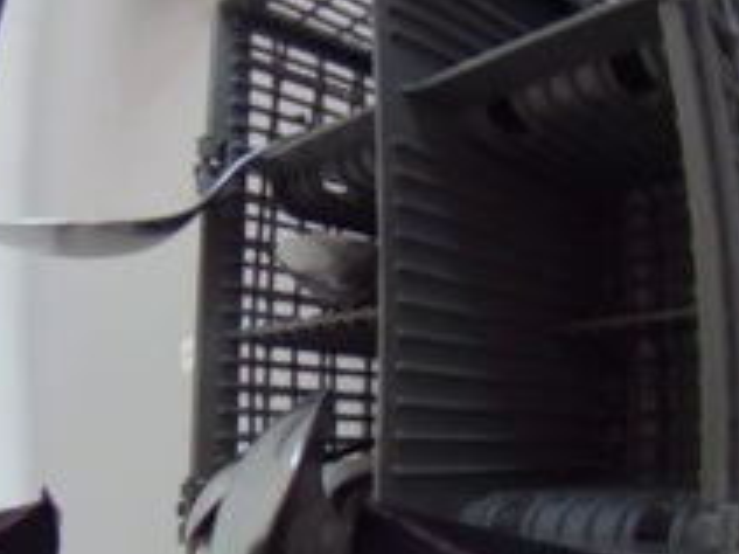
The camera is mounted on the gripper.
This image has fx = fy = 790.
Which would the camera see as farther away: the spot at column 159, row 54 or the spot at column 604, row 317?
The spot at column 159, row 54
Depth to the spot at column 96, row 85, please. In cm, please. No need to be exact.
Around 62 cm
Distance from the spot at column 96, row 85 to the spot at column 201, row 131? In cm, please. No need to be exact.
Around 20 cm
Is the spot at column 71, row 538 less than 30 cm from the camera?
No
